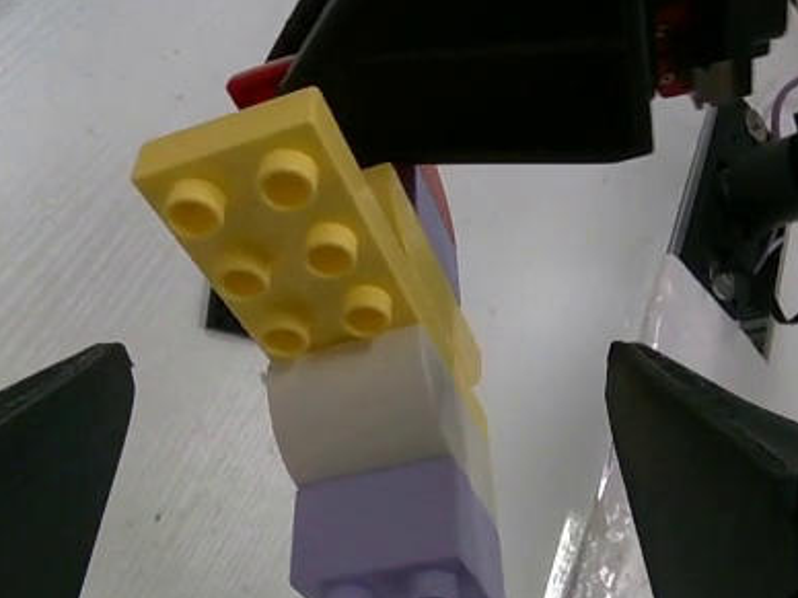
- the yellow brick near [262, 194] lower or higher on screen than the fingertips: higher
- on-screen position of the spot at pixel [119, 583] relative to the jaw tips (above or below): below
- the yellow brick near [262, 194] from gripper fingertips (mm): 42
